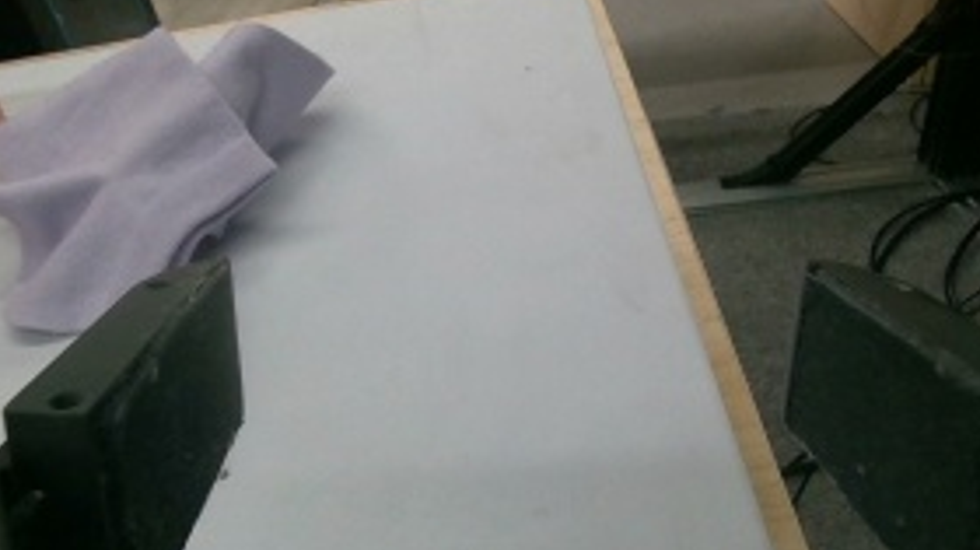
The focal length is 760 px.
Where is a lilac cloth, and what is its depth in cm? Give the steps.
Location: (131, 162)
Endpoints: (22, 240), (303, 49)
Span in pixels = √((303 - 22)² + (240 - 49)²) = 340 px
Physical span ≈ 11.9 cm
Distance from the camera = focal length · physical span / span in pixels = 760 · 11.9 / 340 = 26.6 cm
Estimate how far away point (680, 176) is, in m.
1.485
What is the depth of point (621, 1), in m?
2.291
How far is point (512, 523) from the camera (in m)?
0.149
